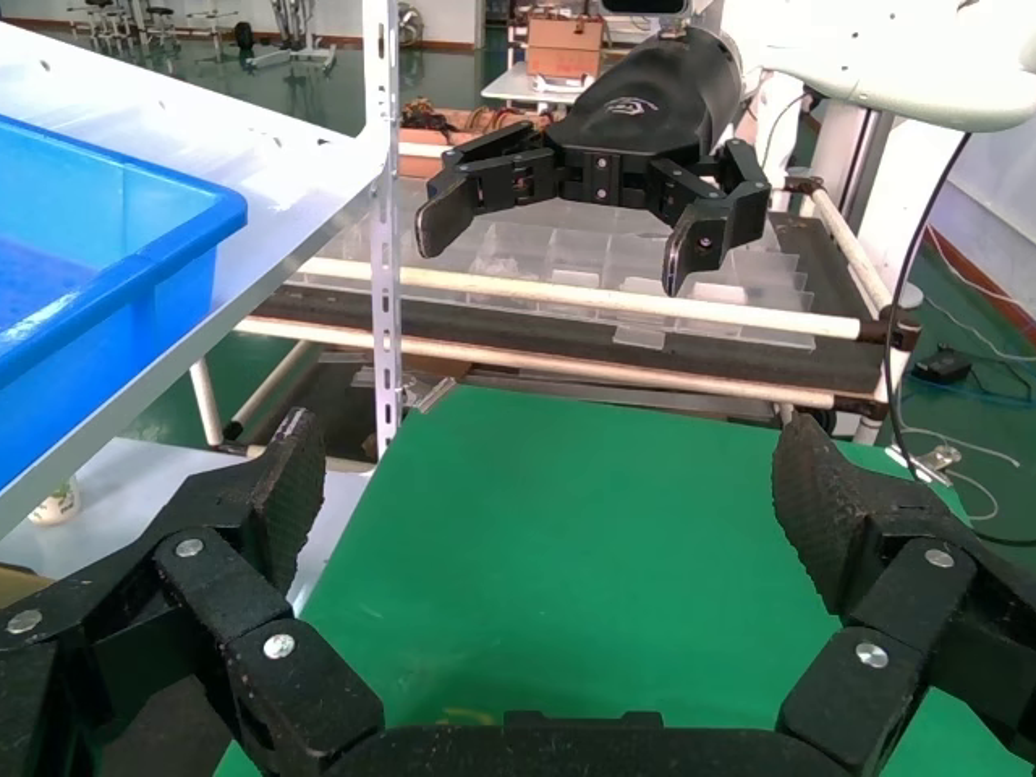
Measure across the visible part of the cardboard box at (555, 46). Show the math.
Actual size: about 31.8 cm
Edge pixels: (529, 45), (601, 49)
Size in the image = sqrt((601 - 529)^2 + (49 - 45)^2) = 72 px
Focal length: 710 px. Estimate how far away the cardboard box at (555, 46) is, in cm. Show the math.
Depth = focal length * actual size / size in the image = 710 * 31.8 / 72 = 313.6 cm
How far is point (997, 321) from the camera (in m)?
3.174
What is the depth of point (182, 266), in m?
0.317
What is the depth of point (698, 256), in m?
0.276
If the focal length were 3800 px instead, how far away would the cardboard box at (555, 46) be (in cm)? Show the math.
Depth = focal length * actual size / size in the image = 3800 * 31.8 / 72 = 1678.3 cm
